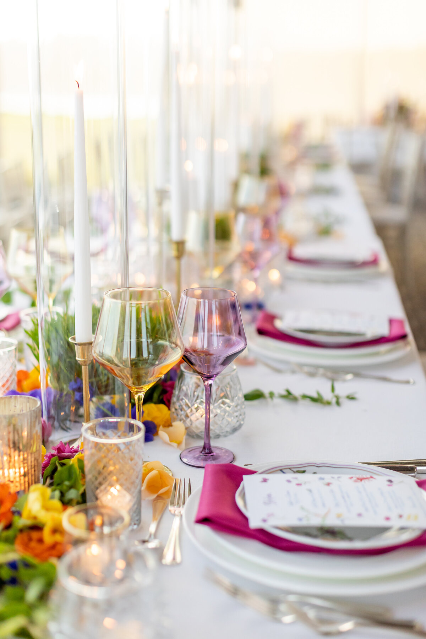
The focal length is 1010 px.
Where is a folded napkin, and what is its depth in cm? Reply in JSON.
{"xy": [275, 333], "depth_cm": 174.7}
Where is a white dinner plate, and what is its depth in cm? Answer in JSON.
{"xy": [326, 354], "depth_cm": 168.7}
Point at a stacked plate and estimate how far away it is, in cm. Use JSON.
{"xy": [327, 339], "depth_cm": 170.0}
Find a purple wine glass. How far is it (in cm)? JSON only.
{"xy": [209, 353], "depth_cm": 127.3}
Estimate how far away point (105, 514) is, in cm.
102.2
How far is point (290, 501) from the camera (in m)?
1.145
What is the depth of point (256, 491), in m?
1.163
